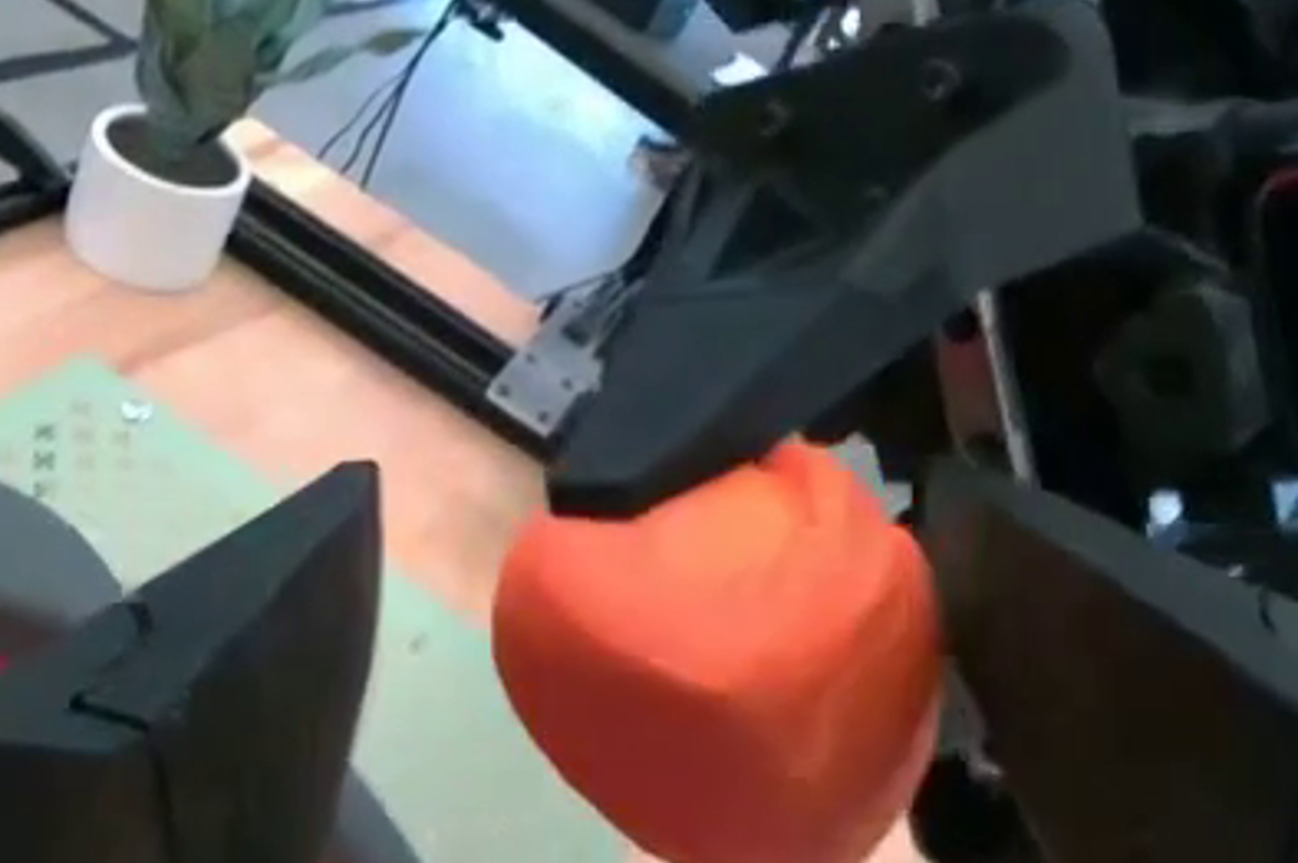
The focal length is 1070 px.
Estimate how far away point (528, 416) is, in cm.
69.6
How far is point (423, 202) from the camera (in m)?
2.91
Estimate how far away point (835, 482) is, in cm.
9.7
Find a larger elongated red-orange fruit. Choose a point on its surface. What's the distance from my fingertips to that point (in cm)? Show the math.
Where the fingertips would meet: pixel (651, 496), depth ≈ 11.0 cm
Larger elongated red-orange fruit: pixel (716, 627), depth ≈ 8.6 cm
Forward = object depth - fingertip depth = 8.6 - 11.0 = -2.4 cm
Right of the fingertips ≈ 0.3 cm
Down from the fingertips ≈ 0.7 cm
Distance = √(forward² + right² + down²) = √((-2.4)² + 0.3² + 0.7²) = 2.5 cm
